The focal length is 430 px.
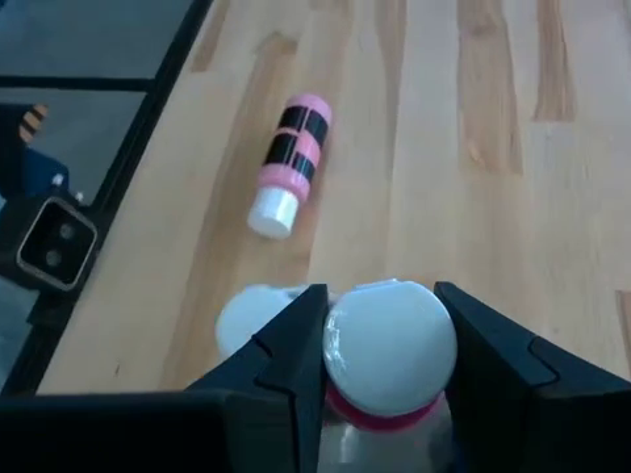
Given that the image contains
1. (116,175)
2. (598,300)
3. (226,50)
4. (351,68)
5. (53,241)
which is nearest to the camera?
(598,300)

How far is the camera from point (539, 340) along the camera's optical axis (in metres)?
0.071

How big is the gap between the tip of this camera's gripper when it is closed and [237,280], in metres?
0.171

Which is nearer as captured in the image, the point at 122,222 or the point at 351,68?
the point at 122,222

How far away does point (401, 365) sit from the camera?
0.081m

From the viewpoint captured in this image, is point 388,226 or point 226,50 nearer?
point 388,226

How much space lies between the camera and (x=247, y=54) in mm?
366

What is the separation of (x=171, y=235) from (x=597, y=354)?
26.2 centimetres

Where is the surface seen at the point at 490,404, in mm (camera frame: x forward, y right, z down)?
(71, 30, 29)

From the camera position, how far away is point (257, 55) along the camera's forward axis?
1.192ft

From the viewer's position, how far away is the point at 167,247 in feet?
0.930

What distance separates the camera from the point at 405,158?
0.293 m

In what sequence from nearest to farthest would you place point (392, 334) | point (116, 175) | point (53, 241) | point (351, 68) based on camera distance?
1. point (392, 334)
2. point (53, 241)
3. point (116, 175)
4. point (351, 68)

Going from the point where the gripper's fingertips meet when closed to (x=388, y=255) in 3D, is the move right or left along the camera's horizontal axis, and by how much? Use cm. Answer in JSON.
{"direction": "right", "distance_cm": 2.6}

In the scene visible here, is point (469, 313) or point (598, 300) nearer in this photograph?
point (469, 313)

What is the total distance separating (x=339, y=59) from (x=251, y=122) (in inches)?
3.64

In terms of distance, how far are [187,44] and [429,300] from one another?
0.373 meters

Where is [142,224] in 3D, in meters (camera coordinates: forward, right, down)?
(0.294, -0.114, -0.008)

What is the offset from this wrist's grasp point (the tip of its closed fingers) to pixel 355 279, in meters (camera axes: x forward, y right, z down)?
(0.148, 0.005, 0.008)

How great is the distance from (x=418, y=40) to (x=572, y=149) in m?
0.155

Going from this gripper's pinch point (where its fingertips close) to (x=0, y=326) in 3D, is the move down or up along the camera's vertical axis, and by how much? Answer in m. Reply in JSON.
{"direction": "down", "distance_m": 0.037}

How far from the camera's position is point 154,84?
362 mm

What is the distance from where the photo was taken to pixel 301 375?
0.068 m

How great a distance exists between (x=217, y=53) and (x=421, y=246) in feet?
0.809

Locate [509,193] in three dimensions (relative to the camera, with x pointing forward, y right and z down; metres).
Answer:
(0.269, 0.126, -0.028)

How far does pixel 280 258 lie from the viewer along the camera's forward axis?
269 mm

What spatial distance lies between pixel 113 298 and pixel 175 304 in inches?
1.57
